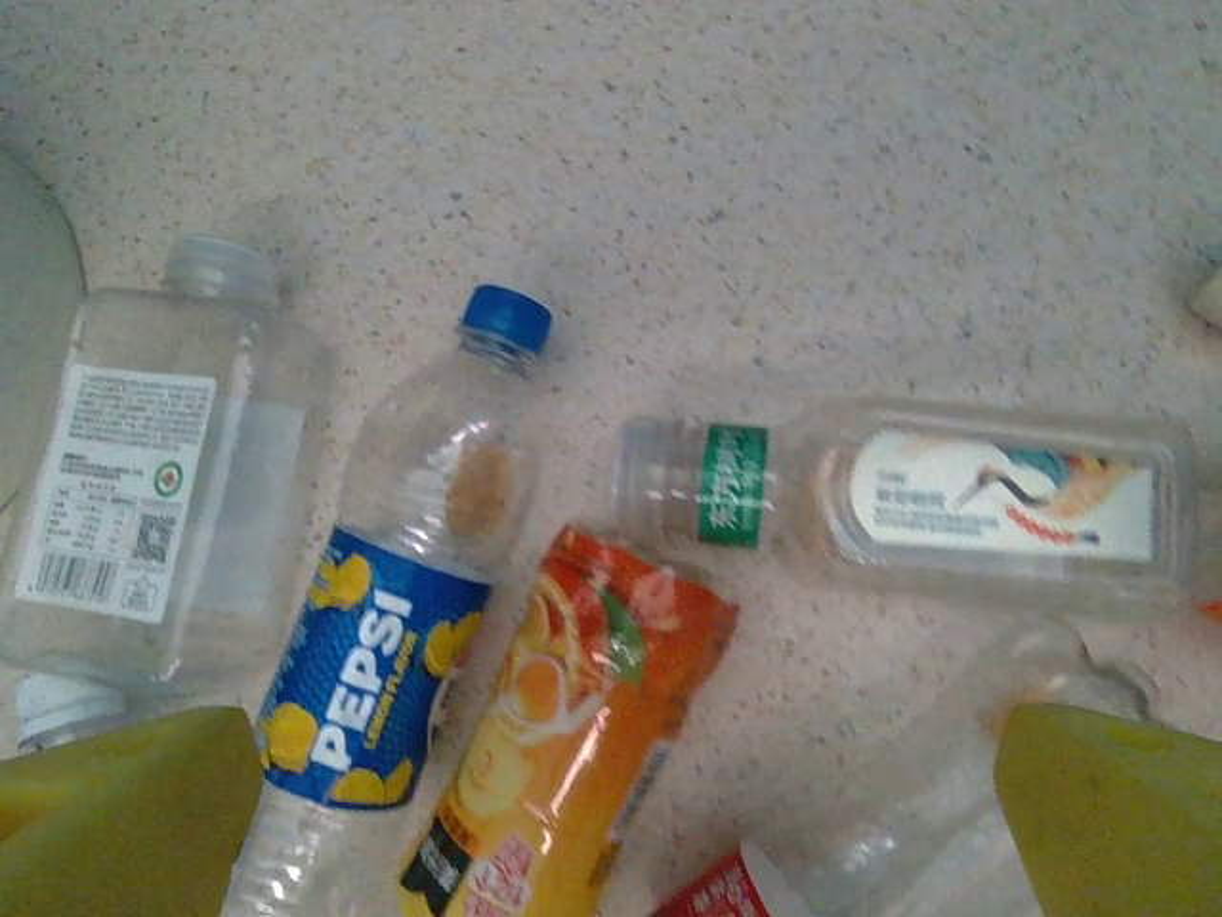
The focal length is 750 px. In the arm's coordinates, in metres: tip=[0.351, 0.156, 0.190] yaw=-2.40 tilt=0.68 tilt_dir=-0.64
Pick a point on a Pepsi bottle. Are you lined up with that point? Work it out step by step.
Pepsi bottle: pixel (392, 650)
Where the gripper would land if it went straight down: (691, 676)
Offset right in the image ~ -0.090 m
Offset up in the image ~ 0.009 m
Image right, in the arm's axes = (cos(yaw), sin(yaw)) = (cos(-2.40), sin(-2.40)) = (-0.737, -0.675)
Image up, in the arm's axes = (-sin(yaw), cos(yaw)) = (0.675, -0.737)
Move = offset right * image right + offset up * image up = -0.090 * (-0.737, -0.675) + 0.009 * (0.675, -0.737) = (0.072, 0.054) m
Goal = tip + move = (0.351, 0.156) + (0.072, 0.054) = (0.423, 0.210) m
Distance to move = sqrt(0.072**2 + 0.054**2) = 0.090 m
Lined up (within 0.02 m)? 0.090 >= 0.02, so no
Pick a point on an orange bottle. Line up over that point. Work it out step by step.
Orange bottle: pixel (571, 746)
Where the gripper would land if it went straight down: (691, 676)
Offset right in the image ~ -0.034 m
Offset up in the image ~ -0.018 m
Image right, in the arm's axes = (cos(yaw), sin(yaw)) = (cos(-2.40), sin(-2.40)) = (-0.737, -0.675)
Image up, in the arm's axes = (-sin(yaw), cos(yaw)) = (0.675, -0.737)
Move = offset right * image right + offset up * image up = -0.034 * (-0.737, -0.675) + (-0.018) * (0.675, -0.737) = (0.013, 0.036) m
Goal = tip + move = (0.351, 0.156) + (0.013, 0.036) = (0.364, 0.192) m
Distance to move = sqrt(0.013**2 + 0.036**2) = 0.038 m
Lined up to begin with (within 0.02 m)? 0.038 >= 0.02, so no
